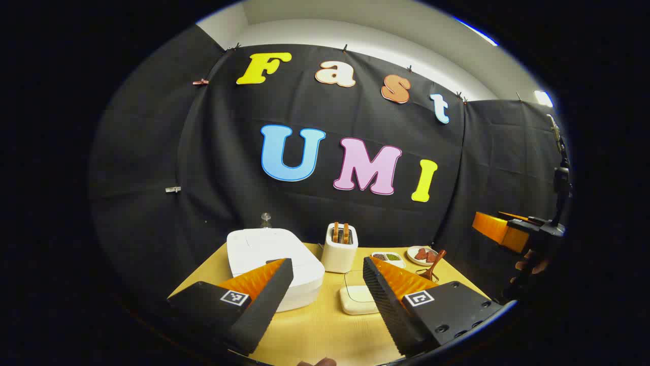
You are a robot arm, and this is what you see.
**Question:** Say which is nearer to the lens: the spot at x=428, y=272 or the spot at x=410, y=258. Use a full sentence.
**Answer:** When the spot at x=428, y=272 and the spot at x=410, y=258 are compared by distance to the camera, the closer is the spot at x=428, y=272.

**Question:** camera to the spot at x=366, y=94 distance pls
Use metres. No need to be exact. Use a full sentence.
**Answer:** The depth of the spot at x=366, y=94 is 0.74 m.

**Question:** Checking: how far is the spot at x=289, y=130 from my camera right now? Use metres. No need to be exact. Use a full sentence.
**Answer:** In camera coordinates, the spot at x=289, y=130 has a depth of 0.77 m.

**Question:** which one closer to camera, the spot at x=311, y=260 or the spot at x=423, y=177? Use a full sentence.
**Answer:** Weighing the spot at x=311, y=260 against the spot at x=423, y=177 for camera distance, the nearer is the spot at x=311, y=260.

